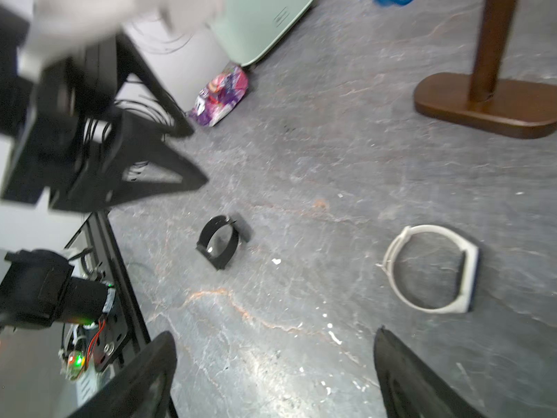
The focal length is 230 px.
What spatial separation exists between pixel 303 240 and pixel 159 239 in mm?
280

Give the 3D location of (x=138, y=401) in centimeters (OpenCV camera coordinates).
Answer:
(-4.3, 5.5, 7.1)

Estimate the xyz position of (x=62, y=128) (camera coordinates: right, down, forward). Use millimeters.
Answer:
(-91, -32, 97)

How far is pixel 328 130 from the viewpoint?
1.088ft

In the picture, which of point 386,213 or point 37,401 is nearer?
point 386,213

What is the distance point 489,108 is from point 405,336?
0.687 ft

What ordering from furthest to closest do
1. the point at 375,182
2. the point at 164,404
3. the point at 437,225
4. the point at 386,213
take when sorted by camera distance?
the point at 375,182 → the point at 386,213 → the point at 437,225 → the point at 164,404

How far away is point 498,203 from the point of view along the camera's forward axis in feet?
0.65

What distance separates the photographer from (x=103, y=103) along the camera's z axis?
11.7 cm

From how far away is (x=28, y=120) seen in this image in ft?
0.32

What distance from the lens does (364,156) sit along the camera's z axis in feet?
0.93

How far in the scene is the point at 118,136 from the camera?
115 millimetres

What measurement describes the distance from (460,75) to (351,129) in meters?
0.12

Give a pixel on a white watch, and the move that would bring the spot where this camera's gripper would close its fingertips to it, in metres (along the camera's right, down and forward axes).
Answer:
(430, 268), offset (0.131, -0.003, 0.107)

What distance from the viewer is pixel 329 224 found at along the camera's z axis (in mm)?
267

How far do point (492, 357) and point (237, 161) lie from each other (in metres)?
0.37

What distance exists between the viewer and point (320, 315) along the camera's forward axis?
9.03 inches

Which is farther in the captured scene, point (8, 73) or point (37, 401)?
point (37, 401)

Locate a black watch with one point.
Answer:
[221,242]
